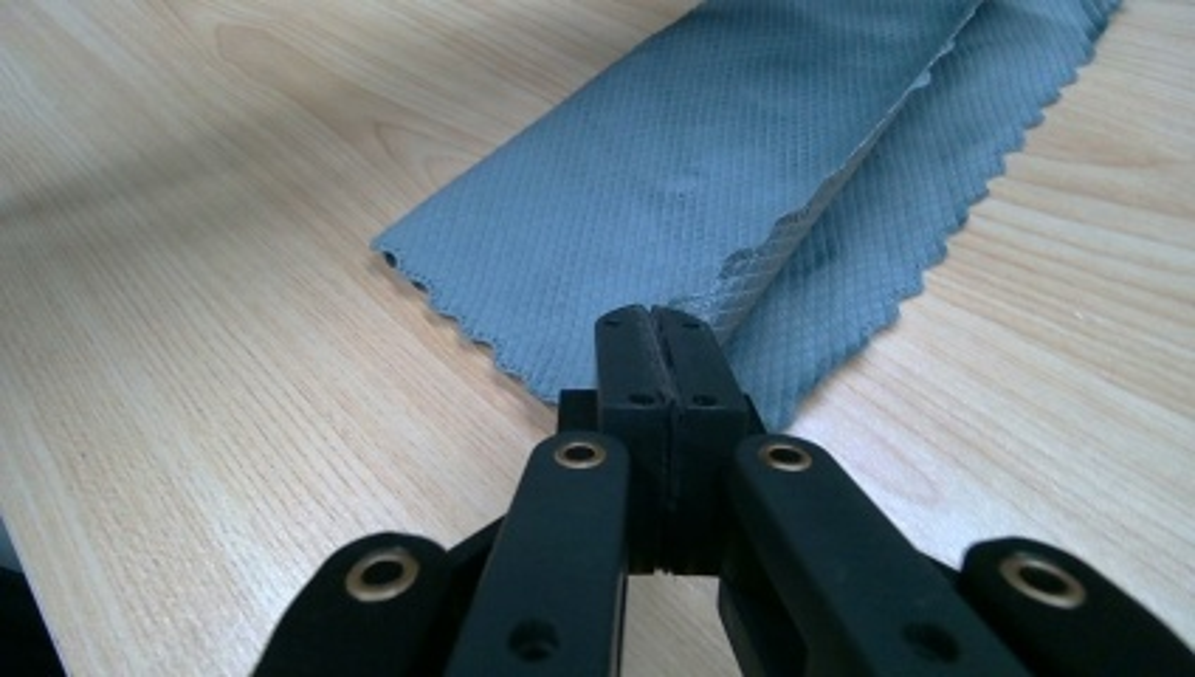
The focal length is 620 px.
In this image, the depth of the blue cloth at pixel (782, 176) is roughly 17.8 cm.
